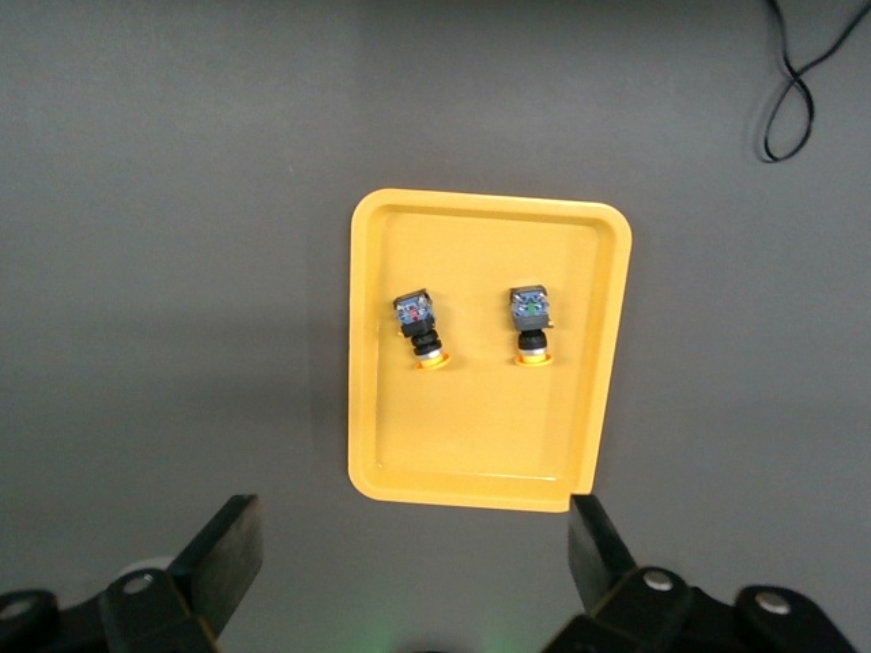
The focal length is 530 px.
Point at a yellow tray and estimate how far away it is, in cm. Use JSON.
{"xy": [485, 431], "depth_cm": 58.4}
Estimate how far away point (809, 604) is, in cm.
9.5
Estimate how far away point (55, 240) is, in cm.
54.0
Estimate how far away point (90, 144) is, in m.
0.513
